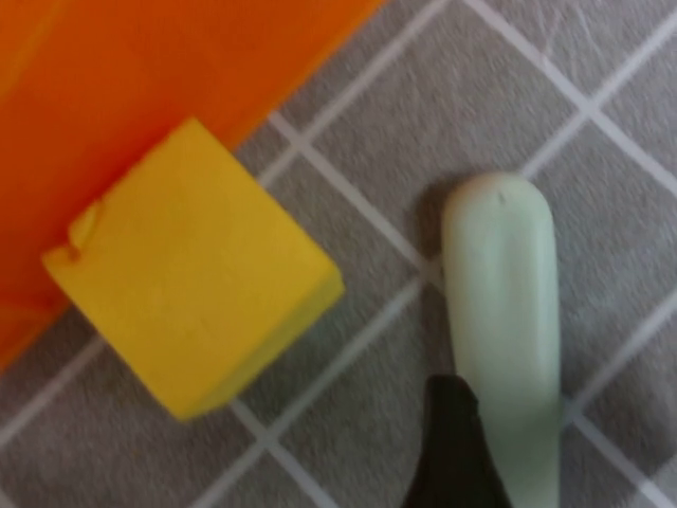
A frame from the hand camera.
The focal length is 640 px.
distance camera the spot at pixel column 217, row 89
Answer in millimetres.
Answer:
roughly 118 mm
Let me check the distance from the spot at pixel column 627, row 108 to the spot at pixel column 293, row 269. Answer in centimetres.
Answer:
roughly 9.0 cm
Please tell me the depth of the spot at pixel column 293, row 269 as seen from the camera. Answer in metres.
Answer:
roughly 0.104 m
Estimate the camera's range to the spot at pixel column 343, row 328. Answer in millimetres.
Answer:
roughly 140 mm
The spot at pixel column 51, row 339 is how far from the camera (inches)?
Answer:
roughly 5.6 in
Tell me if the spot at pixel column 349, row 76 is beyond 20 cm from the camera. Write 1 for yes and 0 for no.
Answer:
0
